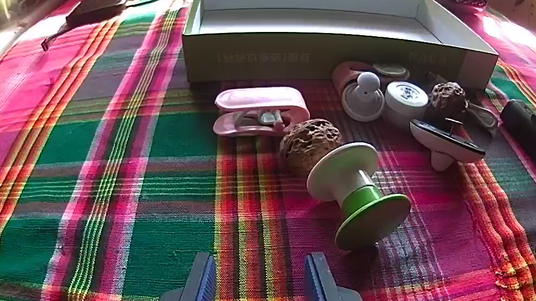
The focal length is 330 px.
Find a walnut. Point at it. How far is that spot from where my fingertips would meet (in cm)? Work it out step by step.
Where the fingertips would meet: pixel (259, 265), depth ≈ 13.1 cm
Walnut: pixel (309, 139), depth ≈ 15.1 cm
Ahead = object depth − fingertip depth = 15.1 − 13.1 = 2.0 cm
Right of the fingertips ≈ 2.3 cm
Down from the fingertips ≈ -5.3 cm
Straight-line distance = √(ahead² + right² + down²) = √(2.0² + 2.3² + (-5.3)²) = 6.1 cm
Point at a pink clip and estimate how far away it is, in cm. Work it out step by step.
Pixel: (258, 109)
Opposite edges: (260, 88), (261, 135)
Span in pixels = √((261 − 260)² + (135 − 88)²) = 47 px
Real span ≈ 2.5 cm
Distance from the camera = focal length × real span / span in pixels = 330 × 2.5 / 47 = 17.6 cm
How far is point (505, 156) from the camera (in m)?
0.18
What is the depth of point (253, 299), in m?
0.12
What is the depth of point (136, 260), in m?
0.13
